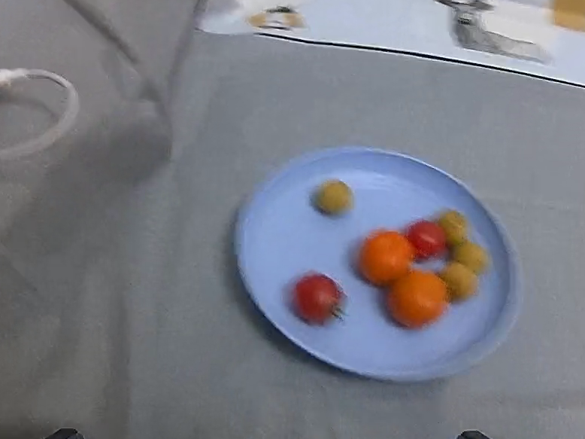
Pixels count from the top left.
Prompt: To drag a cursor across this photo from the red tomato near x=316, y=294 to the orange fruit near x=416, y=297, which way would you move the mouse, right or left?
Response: right

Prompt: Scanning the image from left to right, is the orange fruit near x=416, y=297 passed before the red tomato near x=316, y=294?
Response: no

